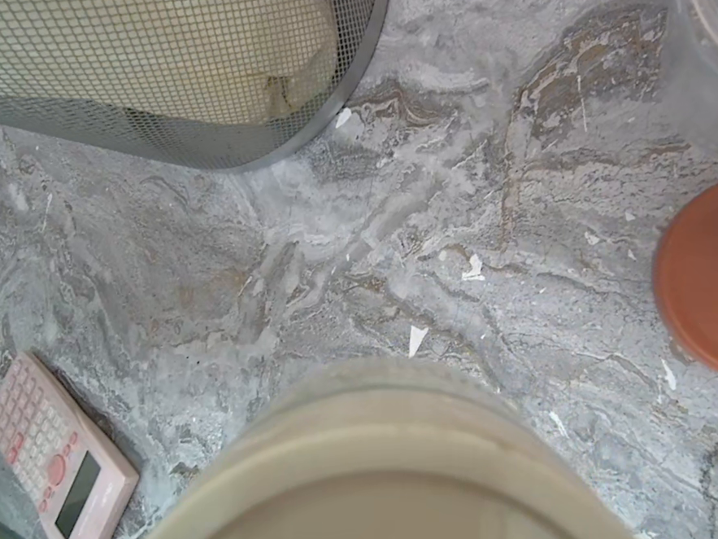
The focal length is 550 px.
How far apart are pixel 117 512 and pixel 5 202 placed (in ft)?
0.866

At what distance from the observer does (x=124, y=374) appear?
0.407 meters

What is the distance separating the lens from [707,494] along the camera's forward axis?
0.235 meters

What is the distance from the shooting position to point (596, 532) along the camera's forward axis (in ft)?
0.201

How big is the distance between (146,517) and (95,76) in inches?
11.20

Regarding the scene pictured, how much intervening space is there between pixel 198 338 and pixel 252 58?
7.14 inches

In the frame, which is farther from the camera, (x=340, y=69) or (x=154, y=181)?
(x=154, y=181)

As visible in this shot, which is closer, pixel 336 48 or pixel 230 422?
pixel 336 48

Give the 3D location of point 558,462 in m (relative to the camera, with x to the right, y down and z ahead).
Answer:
(0.025, 0.023, 0.067)

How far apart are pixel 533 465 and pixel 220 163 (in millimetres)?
310

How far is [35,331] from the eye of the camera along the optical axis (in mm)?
454

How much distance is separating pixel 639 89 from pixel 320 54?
0.166 metres

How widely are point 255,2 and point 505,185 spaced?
148 mm

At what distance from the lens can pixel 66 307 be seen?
439 mm

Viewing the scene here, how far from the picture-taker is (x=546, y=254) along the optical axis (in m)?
0.273

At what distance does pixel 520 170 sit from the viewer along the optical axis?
0.282 metres

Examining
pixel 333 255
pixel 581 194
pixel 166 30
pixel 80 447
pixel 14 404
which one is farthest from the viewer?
pixel 14 404

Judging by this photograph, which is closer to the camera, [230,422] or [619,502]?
[619,502]

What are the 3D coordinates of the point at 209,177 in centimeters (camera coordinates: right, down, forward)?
(-10.1, -5.8, 38.0)

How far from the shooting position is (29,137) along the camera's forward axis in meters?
0.475

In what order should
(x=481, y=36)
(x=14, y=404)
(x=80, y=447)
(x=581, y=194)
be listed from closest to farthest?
(x=581, y=194)
(x=481, y=36)
(x=80, y=447)
(x=14, y=404)

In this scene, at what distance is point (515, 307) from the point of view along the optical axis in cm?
27.9

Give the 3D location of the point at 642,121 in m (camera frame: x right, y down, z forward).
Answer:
(0.138, -0.067, 0.256)
